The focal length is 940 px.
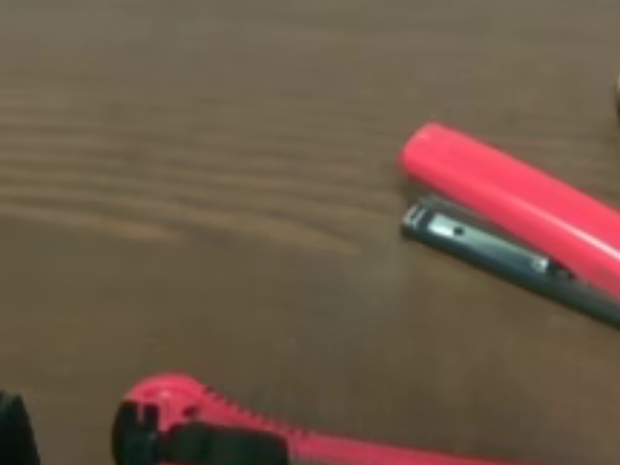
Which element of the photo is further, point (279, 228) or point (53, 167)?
point (53, 167)

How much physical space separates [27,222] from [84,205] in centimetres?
2.0

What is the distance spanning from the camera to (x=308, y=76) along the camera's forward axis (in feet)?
1.333

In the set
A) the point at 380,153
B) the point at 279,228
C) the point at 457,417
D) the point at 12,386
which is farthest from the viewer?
the point at 380,153

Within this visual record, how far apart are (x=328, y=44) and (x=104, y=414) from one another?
0.201 m

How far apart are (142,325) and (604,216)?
0.151m

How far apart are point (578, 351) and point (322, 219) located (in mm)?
103

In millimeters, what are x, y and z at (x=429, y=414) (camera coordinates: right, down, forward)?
(36, 53, 282)

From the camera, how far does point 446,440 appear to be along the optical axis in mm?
275

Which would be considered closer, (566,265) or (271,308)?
(566,265)

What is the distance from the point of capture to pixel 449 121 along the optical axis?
378mm

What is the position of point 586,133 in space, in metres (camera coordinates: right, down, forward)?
(0.113, -0.040, 0.368)

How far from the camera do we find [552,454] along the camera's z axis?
0.882 ft

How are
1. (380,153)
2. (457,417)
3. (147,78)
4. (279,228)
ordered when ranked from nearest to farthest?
(457,417) → (279,228) → (380,153) → (147,78)

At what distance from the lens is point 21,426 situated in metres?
0.109

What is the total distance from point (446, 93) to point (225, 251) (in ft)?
0.404

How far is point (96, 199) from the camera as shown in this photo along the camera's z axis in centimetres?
35.7

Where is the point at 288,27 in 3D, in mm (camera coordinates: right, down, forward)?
(-9, -96, 433)

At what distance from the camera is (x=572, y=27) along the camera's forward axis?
0.424 m

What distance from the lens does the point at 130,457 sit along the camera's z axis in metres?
0.267

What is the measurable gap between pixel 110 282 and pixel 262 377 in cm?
6.6

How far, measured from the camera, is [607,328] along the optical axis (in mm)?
299
